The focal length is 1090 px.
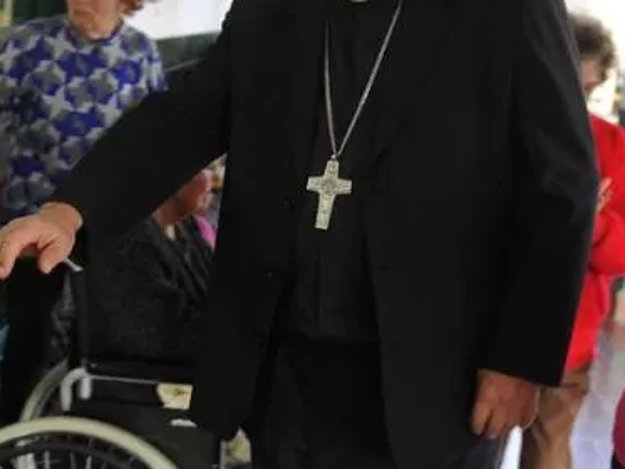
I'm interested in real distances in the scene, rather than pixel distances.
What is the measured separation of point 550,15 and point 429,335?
480 millimetres

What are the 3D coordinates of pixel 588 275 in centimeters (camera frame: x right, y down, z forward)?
(62, 9, 246)

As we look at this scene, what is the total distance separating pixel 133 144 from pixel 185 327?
0.64m

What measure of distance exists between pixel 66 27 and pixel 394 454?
1.74 metres

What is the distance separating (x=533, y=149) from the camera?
1498mm

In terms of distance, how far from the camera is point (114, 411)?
2237mm

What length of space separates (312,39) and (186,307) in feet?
2.66

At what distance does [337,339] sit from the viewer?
161 centimetres

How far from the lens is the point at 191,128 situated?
171cm

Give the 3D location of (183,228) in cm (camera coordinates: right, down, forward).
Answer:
(-28, -1, 234)

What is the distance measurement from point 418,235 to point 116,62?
5.21 feet

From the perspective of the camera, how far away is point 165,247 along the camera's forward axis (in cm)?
223

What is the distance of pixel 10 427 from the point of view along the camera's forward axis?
2.11 meters

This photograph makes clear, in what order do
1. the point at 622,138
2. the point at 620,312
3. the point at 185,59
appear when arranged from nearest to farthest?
the point at 622,138
the point at 620,312
the point at 185,59

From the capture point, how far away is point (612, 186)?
2430mm

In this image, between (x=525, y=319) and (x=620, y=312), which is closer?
(x=525, y=319)

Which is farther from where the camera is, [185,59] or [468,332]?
[185,59]

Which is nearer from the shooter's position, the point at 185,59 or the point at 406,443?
the point at 406,443

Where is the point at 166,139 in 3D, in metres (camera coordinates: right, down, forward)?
(-0.23, -0.15, 1.70)

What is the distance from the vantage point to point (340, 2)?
5.31ft

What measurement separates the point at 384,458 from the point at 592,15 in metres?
1.48

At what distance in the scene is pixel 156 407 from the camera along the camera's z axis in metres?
2.22

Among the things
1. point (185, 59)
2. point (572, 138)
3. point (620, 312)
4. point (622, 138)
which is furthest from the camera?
point (185, 59)
